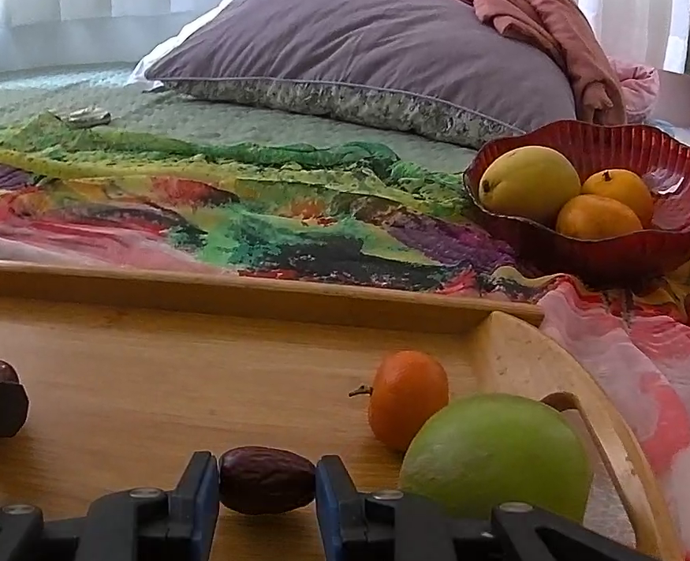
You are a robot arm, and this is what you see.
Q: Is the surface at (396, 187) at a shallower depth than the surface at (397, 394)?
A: No
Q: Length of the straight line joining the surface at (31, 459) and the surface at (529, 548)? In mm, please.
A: 171 millimetres
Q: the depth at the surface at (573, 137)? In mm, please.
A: 516 millimetres
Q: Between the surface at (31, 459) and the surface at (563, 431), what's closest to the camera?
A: The surface at (563, 431)
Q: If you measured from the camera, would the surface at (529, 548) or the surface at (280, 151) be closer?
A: The surface at (529, 548)
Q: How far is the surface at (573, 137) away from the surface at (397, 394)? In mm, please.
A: 414 millimetres
